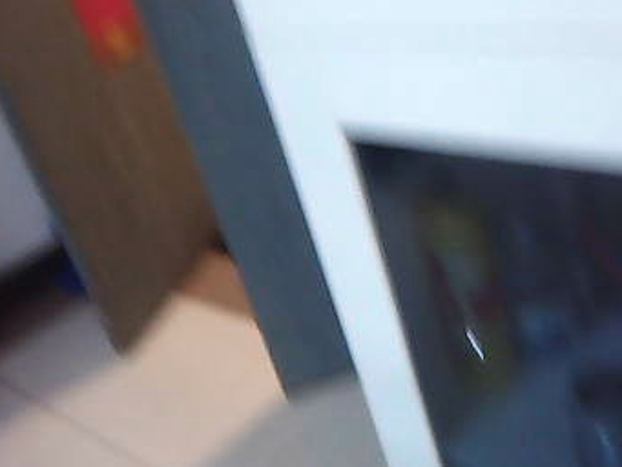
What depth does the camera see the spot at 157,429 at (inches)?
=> 68.0
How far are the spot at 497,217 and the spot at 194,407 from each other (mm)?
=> 1335
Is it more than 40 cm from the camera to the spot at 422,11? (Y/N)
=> Y
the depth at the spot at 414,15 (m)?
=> 0.484
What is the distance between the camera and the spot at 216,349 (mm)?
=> 1924
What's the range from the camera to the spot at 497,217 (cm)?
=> 53.0
